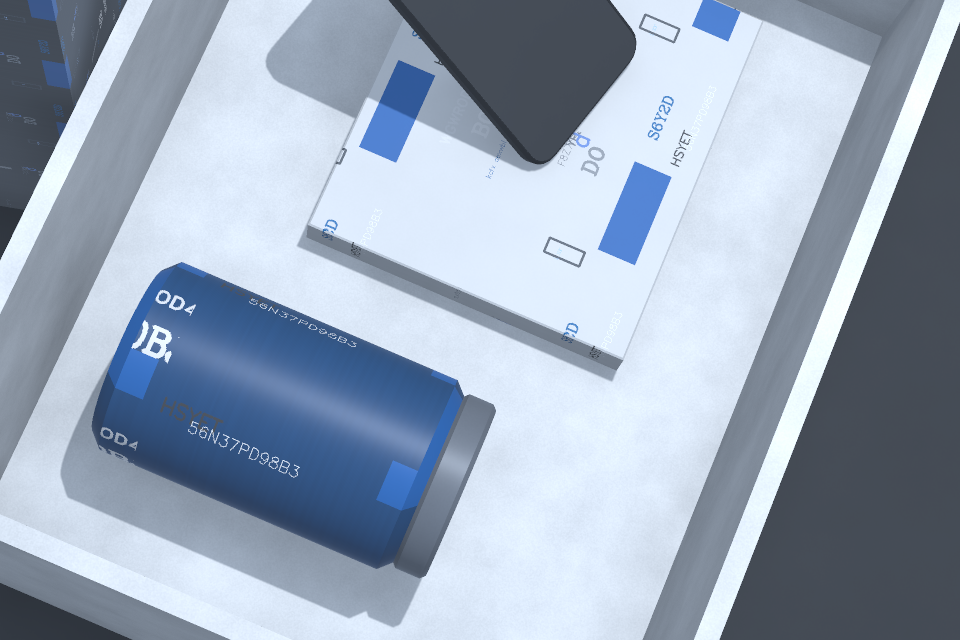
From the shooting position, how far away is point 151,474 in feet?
3.53

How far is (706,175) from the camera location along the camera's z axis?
113.0 centimetres

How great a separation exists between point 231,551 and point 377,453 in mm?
108

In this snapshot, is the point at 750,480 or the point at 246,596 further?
the point at 246,596

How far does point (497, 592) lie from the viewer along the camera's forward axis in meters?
1.08

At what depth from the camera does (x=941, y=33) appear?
38.45 inches

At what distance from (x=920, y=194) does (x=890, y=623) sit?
0.20 m

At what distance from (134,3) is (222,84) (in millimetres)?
172

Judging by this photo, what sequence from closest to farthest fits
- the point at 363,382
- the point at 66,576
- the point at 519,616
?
the point at 66,576 → the point at 363,382 → the point at 519,616

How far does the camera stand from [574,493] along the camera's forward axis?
3.577 ft

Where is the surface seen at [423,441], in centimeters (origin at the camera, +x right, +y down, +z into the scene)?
(-2.3, 4.9, 100.2)

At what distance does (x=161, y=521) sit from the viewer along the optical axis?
3.512 feet

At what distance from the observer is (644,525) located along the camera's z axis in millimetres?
1090

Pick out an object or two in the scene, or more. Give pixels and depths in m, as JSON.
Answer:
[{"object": "jar", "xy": [290, 420], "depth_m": 0.999}]

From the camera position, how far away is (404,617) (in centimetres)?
107.1

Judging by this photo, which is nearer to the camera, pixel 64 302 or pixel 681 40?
pixel 64 302

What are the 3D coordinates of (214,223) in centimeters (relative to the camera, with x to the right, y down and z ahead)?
(-11.8, -4.3, 110.4)

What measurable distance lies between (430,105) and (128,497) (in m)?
0.22
